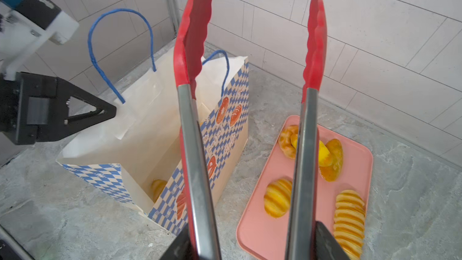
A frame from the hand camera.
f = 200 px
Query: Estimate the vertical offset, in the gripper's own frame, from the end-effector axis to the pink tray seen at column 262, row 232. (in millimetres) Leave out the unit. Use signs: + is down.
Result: 342
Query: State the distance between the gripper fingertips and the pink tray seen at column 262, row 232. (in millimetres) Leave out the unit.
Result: 422
